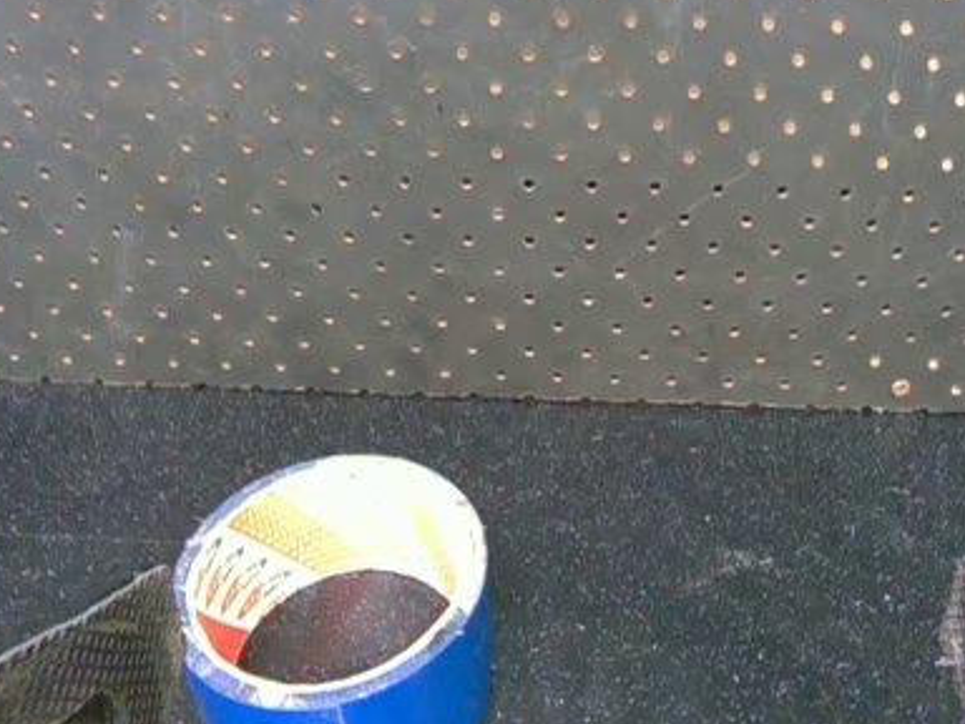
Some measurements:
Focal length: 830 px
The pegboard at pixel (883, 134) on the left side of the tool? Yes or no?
no
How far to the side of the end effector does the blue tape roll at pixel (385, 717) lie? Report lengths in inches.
1.8 left
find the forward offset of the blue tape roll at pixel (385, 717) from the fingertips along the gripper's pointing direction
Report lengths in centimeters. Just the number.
6.2
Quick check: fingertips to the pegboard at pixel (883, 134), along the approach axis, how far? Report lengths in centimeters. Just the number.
24.4
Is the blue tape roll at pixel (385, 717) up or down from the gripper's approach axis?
down
